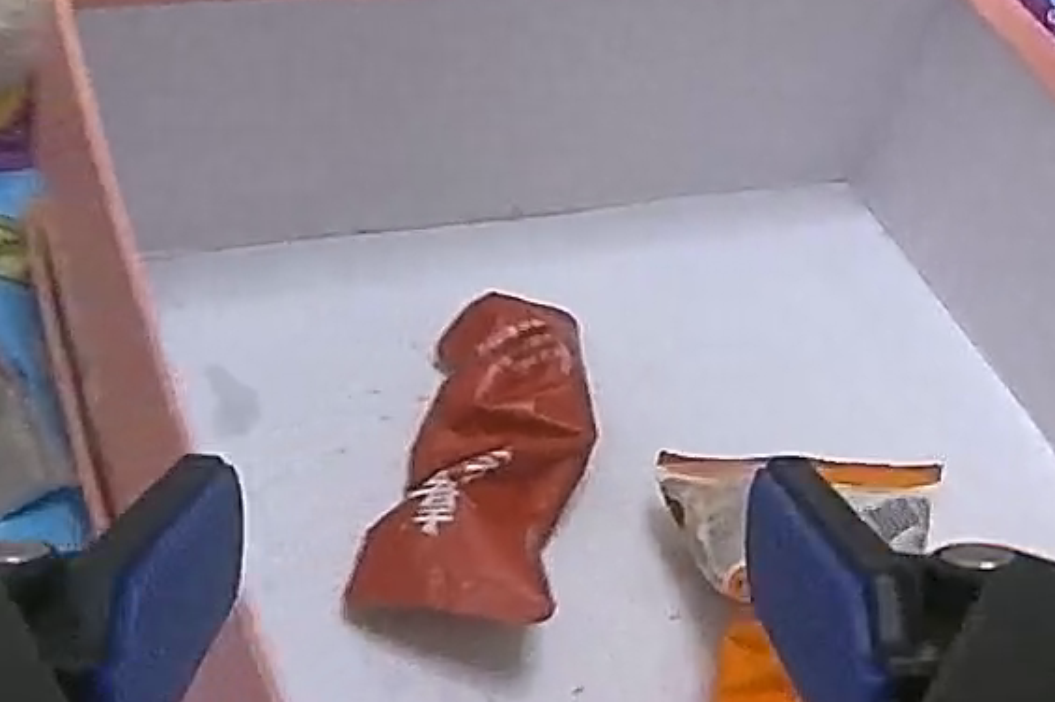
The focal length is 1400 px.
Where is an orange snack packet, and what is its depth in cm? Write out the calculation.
Location: (495, 469)
Edge pixels: (411, 449), (574, 490)
Apparent span = √((574 - 411)² + (490 - 449)²) = 168 px
Physical span ≈ 4.9 cm
Distance = focal length · physical span / apparent span = 1400 · 4.9 / 168 = 40.8 cm
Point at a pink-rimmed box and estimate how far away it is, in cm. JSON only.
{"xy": [828, 208], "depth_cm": 55.3}
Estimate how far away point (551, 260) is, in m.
0.489
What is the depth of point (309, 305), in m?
0.446
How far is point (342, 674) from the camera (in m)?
0.351
